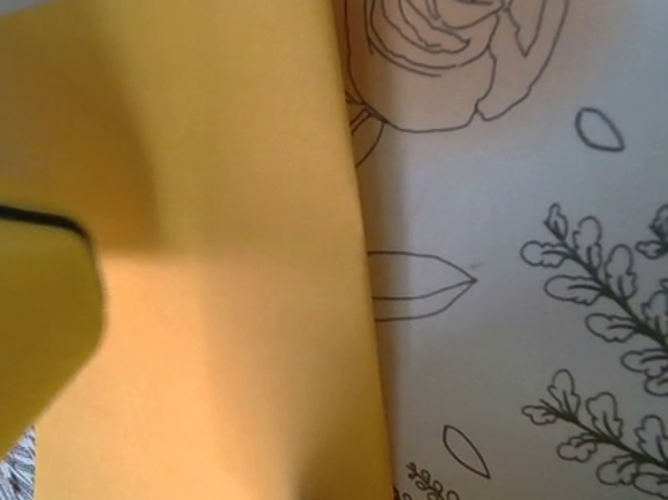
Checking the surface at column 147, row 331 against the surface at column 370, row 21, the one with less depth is the surface at column 370, row 21.
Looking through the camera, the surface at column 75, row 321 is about 7.3 centimeters away.
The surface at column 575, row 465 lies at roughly 6.3 centimeters from the camera.
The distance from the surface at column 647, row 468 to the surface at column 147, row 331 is 7.1 centimeters.
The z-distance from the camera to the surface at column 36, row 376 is 6.8 centimeters.
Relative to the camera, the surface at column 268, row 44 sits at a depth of 6.8 centimeters.
